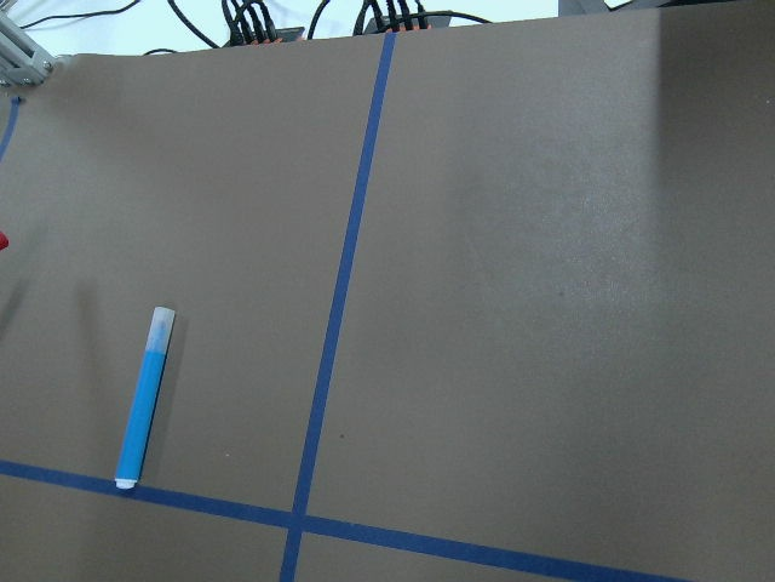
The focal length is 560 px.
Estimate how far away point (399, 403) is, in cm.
37.4
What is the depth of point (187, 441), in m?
0.404
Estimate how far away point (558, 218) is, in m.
0.390
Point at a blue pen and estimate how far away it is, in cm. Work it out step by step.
Position in the image: (138, 427)
Opposite edges: (124, 489), (164, 308)
Apparent size = sqrt((164 - 124)**2 + (489 - 308)**2) = 185 px
Physical size ~ 13.3 cm
Distance from the camera = focal length * physical size / apparent size = 560 * 13.3 / 185 = 40.3 cm
